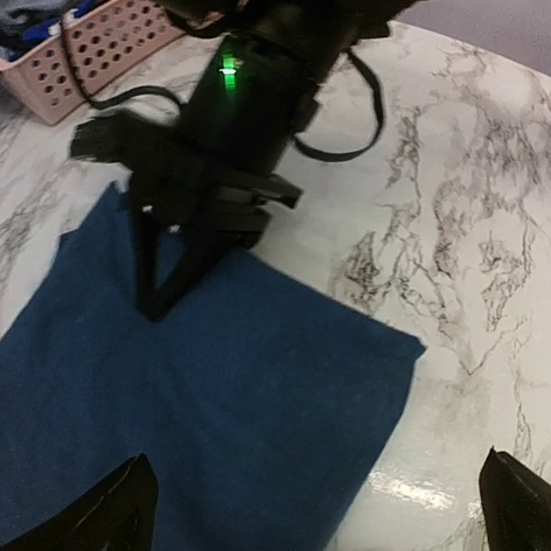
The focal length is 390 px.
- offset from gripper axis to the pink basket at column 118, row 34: left by 18.6 cm; up by 17.5 cm
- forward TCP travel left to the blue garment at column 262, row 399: 9.5 cm
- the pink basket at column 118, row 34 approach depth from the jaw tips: 29.6 cm
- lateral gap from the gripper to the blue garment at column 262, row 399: left by 2.9 cm
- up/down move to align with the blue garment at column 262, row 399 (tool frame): down by 5.6 cm
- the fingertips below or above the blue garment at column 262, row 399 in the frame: below
